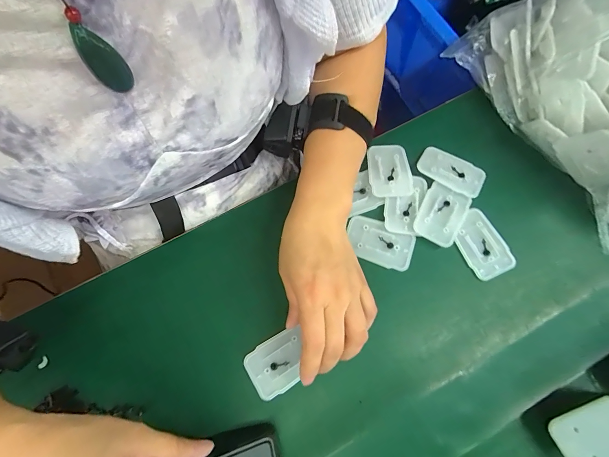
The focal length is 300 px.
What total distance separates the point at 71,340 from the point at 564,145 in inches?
20.21

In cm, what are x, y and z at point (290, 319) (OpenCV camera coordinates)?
(-1.4, 8.6, 27.8)

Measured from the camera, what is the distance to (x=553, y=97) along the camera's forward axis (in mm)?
287

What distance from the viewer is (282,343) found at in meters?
0.281

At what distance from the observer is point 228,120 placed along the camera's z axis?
20.5cm

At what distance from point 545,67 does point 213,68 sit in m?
0.321

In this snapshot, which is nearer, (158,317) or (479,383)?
(479,383)

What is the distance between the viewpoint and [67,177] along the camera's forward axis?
17.7 centimetres

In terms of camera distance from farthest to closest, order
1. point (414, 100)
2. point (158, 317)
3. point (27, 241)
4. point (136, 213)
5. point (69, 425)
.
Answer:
point (414, 100) → point (158, 317) → point (136, 213) → point (27, 241) → point (69, 425)

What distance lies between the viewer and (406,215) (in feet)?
1.010

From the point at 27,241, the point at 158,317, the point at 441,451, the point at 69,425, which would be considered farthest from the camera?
the point at 158,317

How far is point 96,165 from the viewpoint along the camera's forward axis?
0.177 metres

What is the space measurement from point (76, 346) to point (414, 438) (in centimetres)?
32.7

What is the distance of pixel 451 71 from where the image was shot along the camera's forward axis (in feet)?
1.242

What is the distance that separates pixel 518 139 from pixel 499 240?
117 millimetres

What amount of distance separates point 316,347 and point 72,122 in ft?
0.683

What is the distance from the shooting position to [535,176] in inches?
12.72

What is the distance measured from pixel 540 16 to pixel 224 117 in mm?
345

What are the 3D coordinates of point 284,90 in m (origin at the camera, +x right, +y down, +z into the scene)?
(-0.018, -0.121, 0.261)

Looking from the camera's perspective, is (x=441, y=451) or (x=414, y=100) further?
(x=414, y=100)

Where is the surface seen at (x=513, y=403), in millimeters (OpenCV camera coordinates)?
(176, 148, 251)

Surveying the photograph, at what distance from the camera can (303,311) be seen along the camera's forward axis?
0.746 feet

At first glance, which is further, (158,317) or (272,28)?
(158,317)
